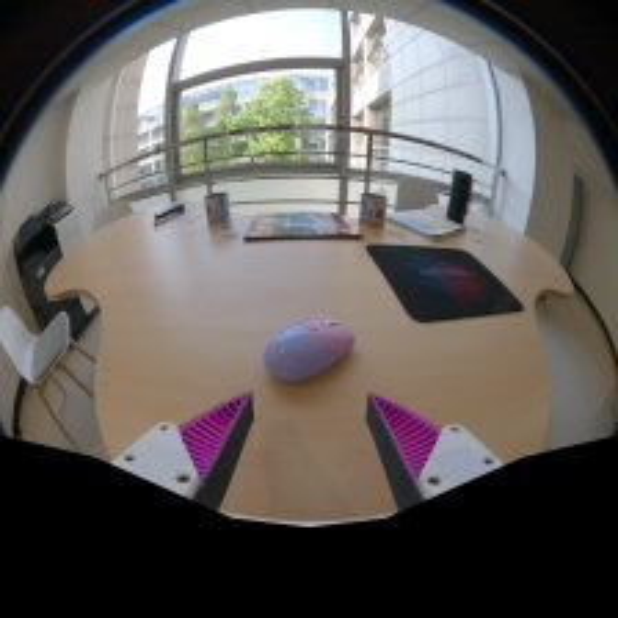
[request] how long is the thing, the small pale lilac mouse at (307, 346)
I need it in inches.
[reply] It's 3.3in long.
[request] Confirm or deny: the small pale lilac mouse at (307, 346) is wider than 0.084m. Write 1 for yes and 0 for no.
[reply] 0
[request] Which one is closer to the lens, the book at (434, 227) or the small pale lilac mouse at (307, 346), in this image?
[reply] The small pale lilac mouse is in front.
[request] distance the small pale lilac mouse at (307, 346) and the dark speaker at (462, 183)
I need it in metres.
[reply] Looks like 0.853m.
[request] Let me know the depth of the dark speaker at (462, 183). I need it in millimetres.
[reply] It's about 653mm away.
